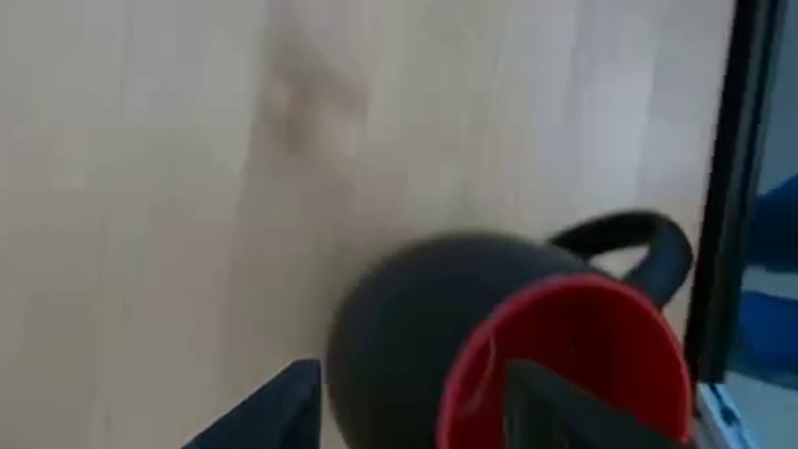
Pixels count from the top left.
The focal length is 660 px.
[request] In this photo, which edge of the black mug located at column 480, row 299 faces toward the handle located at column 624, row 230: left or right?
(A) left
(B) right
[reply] B
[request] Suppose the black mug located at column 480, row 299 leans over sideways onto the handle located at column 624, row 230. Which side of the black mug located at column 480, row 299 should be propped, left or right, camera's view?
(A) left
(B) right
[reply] B
